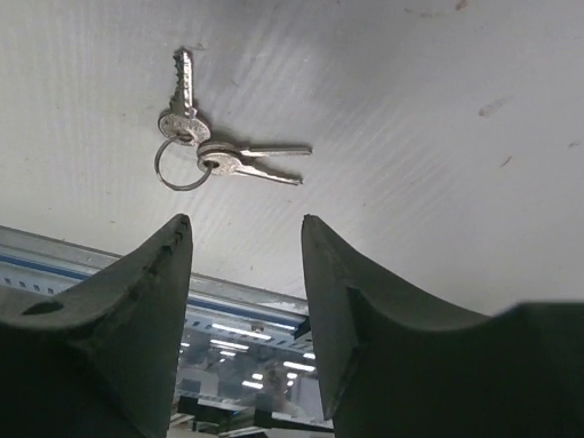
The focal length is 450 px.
What's the lateral misalignment of the key @ x=182, y=124 relative to the jaws?
Answer: Best guess: 2.4 cm to the left.
What advance is still needed to bring the fingertips level with the key @ x=182, y=124?
Answer: Approximately 3.7 cm.
